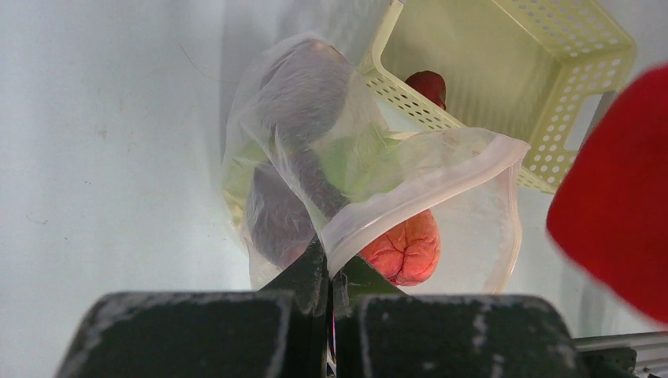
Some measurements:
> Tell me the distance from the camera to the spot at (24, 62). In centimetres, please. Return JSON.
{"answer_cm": 28.2}
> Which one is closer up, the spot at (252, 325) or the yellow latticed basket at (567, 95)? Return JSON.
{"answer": "spot at (252, 325)"}
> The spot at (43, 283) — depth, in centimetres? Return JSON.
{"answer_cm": 30.1}
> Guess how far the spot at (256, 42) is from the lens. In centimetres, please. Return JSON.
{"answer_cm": 34.3}
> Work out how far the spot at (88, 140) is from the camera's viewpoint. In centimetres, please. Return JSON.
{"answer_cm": 30.2}
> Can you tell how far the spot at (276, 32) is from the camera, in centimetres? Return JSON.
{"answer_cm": 34.9}
